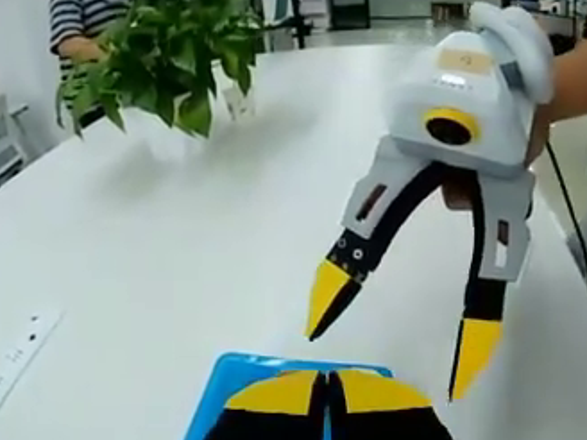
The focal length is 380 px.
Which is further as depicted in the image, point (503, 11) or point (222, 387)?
point (222, 387)

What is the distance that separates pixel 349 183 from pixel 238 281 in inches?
9.14

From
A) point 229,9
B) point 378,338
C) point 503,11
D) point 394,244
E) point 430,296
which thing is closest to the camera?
point 503,11

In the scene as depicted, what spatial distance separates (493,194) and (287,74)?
1.169 metres

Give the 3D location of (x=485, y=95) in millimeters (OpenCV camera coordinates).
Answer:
(82, -53, 141)

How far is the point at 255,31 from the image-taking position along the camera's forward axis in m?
0.610

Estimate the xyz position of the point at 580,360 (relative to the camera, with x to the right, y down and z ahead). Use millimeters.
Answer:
(238, 124, 236)

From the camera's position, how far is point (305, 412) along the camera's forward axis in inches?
3.40

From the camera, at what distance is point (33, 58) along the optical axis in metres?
2.194

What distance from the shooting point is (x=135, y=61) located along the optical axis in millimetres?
543

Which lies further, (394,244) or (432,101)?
(394,244)

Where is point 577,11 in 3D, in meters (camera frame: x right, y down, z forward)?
(3.748, -2.775, 3.423)

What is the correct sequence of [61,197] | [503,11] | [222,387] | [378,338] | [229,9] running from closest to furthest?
[503,11], [222,387], [378,338], [229,9], [61,197]

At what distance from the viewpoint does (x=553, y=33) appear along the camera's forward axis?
3.718m

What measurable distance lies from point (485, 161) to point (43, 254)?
0.590m

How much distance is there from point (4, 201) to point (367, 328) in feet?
2.829

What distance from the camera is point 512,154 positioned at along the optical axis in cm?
16.2

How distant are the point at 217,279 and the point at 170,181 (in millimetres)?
295

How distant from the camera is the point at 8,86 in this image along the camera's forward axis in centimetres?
217.0

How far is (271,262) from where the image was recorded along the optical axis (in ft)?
1.374

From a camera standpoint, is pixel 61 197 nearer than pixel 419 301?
No

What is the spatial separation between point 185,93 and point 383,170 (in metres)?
0.471

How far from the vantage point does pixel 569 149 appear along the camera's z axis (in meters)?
2.122
